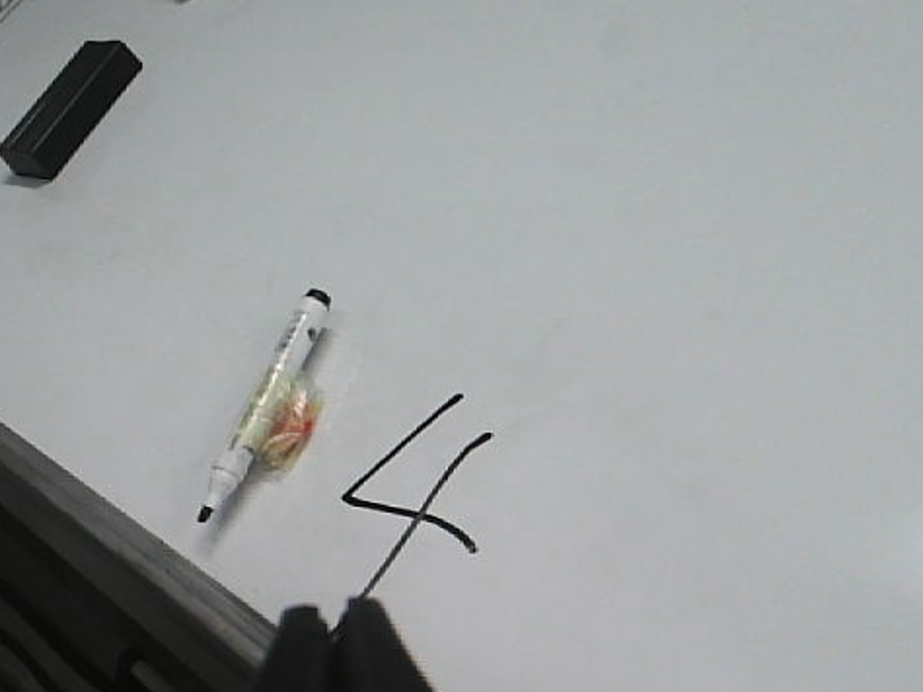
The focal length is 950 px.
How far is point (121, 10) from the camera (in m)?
0.811
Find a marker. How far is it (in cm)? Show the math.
Pixel: (304, 328)
Edge pixels: (203, 521), (324, 294)
Size in pixels = √((324 - 203)² + (521 - 294)²) = 257 px
True size ≈ 12.6 cm
Depth = focal length × true size / size in pixels = 950 × 12.6 / 257 = 46.6 cm
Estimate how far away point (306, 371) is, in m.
0.477
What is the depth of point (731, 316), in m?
0.385
